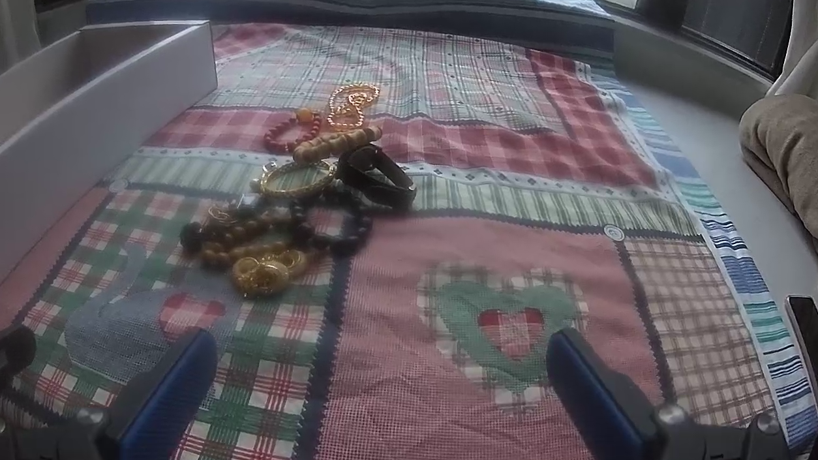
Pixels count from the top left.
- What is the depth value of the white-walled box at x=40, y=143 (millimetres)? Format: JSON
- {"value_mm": 258}
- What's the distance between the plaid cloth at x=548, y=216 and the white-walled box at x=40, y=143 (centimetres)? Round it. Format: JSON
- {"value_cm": 47}
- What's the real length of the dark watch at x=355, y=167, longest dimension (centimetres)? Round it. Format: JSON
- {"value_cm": 7}
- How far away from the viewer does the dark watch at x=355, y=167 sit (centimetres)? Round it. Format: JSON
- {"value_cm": 34}
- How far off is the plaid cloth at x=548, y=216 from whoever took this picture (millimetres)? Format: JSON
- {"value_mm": 344}
